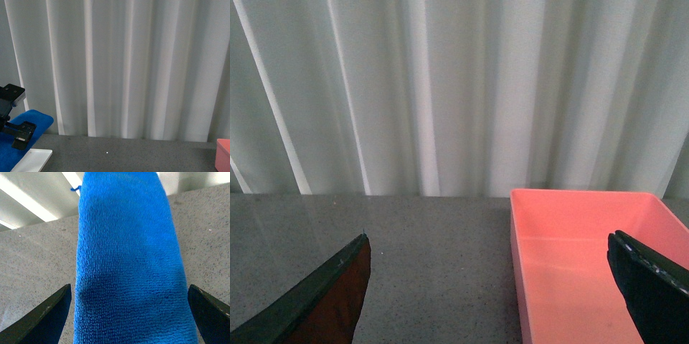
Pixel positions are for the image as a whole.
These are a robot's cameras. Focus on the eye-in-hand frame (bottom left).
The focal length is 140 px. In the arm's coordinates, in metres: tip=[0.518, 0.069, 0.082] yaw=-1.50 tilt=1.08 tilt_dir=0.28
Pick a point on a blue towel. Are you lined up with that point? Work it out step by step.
Blue towel: at (125, 254)
Spot straight below the gripper: (129, 292)
Error right in the image ~ -0.001 m
Error up in the image ~ 0.032 m
Image right, in the arm's axes = (cos(yaw), sin(yaw)) = (cos(-1.50), sin(-1.50)) = (0.071, -0.997)
Image up, in the arm's axes = (-sin(yaw), cos(yaw)) = (0.997, 0.071)
Move = error right * image right + error up * image up = -0.001 * (0.071, -0.997) + 0.032 * (0.997, 0.071) = (0.032, 0.003) m
Goal = tip + move = (0.518, 0.069) + (0.032, 0.003) = (0.550, 0.072) m
Distance to move = sqrt(0.032**2 + 0.003**2) = 0.032 m
Lined up (within 0.02 m)? 0.032 >= 0.02, so no
